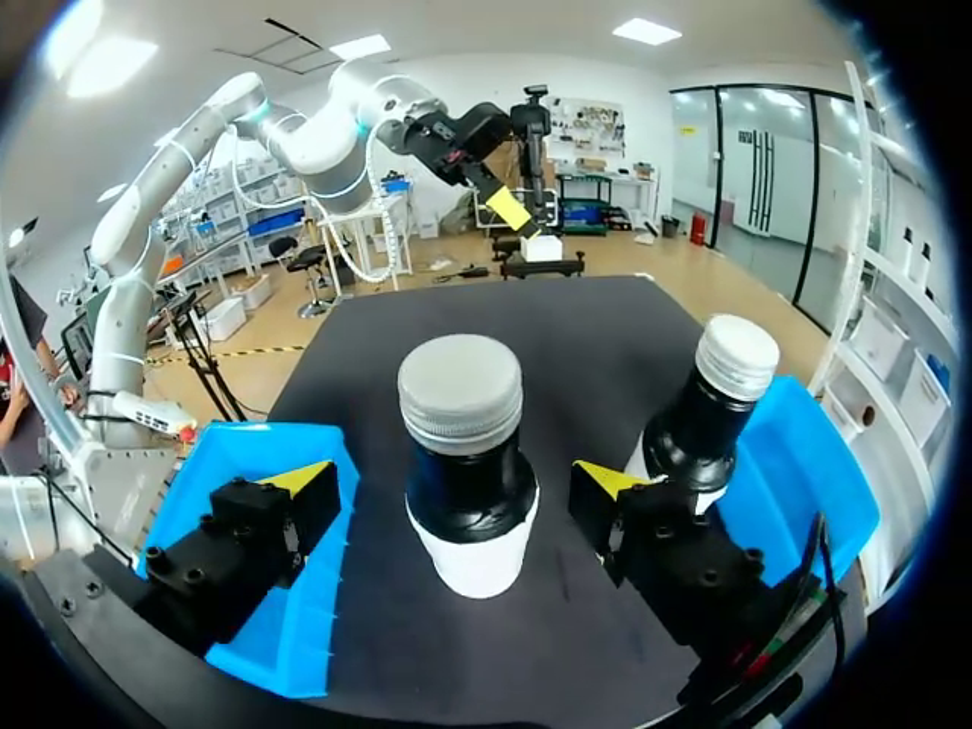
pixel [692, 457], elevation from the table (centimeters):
14
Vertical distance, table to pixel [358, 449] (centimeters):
0
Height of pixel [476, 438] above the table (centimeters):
18
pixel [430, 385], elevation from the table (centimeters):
20
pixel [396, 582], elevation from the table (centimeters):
0
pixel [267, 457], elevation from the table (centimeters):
4
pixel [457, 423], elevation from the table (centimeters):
19
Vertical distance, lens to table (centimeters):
26
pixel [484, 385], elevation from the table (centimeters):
20
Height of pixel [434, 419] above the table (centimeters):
19
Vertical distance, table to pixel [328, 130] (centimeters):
32
